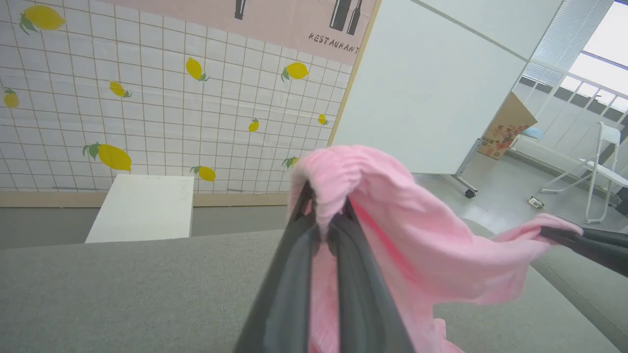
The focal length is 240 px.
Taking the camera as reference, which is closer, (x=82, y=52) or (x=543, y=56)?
(x=82, y=52)

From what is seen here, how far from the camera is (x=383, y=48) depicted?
0.933 meters

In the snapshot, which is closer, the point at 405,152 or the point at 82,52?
the point at 82,52

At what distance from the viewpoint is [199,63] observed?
63.7 cm

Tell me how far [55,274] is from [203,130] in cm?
52.6

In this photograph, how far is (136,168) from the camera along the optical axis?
0.740 m

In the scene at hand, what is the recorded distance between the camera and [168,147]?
73.5 centimetres

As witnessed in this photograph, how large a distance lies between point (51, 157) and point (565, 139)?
4.058 metres

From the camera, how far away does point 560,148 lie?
105.43 inches

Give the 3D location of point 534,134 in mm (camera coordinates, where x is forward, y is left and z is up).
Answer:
(2792, -2679, 400)

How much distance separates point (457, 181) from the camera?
6.031ft

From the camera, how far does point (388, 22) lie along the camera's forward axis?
88.0 cm

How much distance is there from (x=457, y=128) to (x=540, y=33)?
2.014 feet

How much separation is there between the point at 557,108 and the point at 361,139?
296.2 cm

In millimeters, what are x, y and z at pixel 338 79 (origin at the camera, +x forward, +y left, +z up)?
(794, -85, 294)

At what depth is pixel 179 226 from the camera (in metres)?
0.643

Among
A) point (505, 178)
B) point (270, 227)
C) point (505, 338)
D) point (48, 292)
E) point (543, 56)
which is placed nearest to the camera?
point (48, 292)
